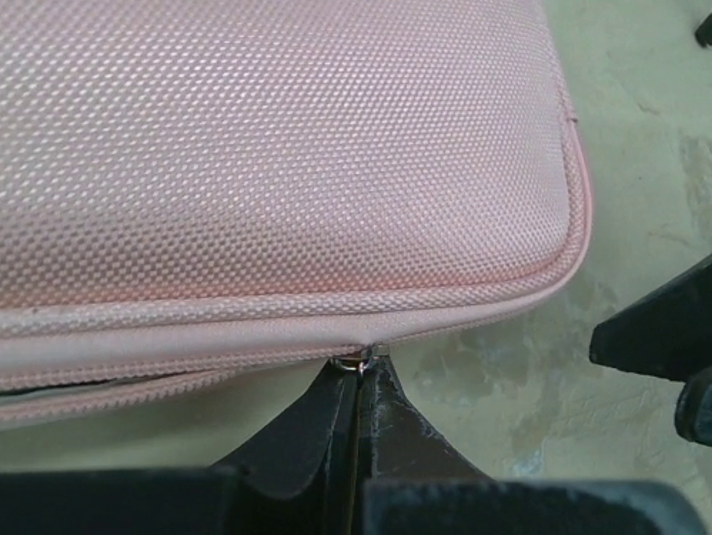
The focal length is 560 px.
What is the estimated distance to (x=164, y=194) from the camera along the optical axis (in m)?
0.10

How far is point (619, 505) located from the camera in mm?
31

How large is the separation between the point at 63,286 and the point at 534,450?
199 mm

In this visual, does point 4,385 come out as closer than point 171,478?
No

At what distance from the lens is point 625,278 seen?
10.99 inches

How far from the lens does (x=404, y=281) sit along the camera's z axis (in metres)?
0.12

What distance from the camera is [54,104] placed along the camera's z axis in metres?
0.10

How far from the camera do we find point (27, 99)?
0.10 metres

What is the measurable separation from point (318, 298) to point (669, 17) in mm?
368

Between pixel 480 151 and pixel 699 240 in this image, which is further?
pixel 699 240

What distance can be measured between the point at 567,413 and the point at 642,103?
0.20 metres

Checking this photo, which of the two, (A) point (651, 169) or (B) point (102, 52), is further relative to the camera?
(A) point (651, 169)

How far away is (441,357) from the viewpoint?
0.734 feet

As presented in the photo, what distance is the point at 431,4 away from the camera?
13.8cm

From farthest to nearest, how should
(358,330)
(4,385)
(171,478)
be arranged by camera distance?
(358,330), (4,385), (171,478)

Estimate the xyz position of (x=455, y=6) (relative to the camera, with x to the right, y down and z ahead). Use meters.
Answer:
(0.026, -0.067, 0.142)

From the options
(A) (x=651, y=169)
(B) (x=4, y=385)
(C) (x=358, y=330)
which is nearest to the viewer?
(B) (x=4, y=385)

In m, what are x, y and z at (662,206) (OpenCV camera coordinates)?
(0.176, -0.035, 0.306)

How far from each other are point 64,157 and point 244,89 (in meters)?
0.04

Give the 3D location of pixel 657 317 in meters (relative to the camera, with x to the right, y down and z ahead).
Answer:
(0.095, 0.016, 0.170)

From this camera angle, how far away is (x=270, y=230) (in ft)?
0.35

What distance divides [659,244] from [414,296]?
0.786 ft
